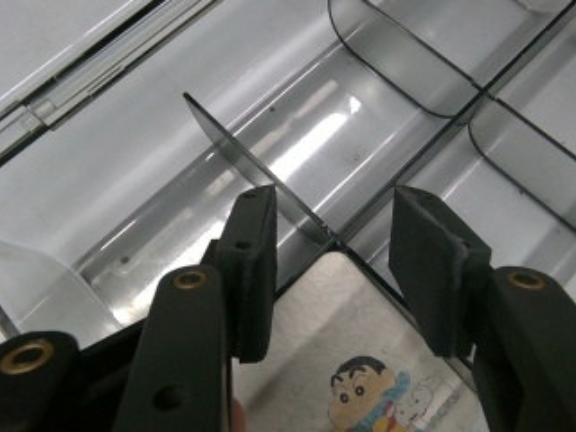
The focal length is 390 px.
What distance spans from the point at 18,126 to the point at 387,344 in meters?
0.144

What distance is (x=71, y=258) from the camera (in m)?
0.124

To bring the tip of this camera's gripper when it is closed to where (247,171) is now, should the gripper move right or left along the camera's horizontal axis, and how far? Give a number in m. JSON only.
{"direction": "left", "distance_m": 0.029}

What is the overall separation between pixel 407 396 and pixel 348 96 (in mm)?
95

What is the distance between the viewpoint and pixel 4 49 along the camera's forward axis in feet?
0.500

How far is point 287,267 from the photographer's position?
0.387ft

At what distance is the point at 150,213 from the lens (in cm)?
12.7

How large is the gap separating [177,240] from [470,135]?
0.101m

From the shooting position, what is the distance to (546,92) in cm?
12.9

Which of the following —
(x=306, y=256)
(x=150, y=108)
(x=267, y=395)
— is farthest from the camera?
(x=150, y=108)

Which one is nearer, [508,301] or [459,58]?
[508,301]

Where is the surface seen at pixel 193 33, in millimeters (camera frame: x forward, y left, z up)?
(147, 35, 69)

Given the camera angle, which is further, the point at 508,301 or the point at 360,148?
the point at 360,148

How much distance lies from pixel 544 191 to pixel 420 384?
0.238 feet

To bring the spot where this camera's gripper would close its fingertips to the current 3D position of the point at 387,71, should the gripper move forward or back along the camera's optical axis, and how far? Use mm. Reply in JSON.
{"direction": "forward", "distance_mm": 23}

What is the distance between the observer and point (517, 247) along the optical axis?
0.375 ft

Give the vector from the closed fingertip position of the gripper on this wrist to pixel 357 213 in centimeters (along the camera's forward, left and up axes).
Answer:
(0.5, -0.5, 0.7)

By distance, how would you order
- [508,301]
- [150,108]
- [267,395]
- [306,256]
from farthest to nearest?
1. [150,108]
2. [306,256]
3. [267,395]
4. [508,301]

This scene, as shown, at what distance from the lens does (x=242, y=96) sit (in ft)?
0.449

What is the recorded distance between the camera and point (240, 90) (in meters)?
0.138

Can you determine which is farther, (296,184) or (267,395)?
(296,184)

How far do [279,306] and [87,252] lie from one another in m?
0.070

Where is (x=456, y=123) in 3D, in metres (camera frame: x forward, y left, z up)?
(0.111, -0.049, 0.027)

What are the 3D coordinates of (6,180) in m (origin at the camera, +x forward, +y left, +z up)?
(0.136, 0.095, 0.012)

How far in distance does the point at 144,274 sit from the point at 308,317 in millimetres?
58

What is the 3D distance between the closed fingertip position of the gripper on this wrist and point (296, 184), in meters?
0.025

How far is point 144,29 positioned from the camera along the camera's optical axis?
15.0 cm
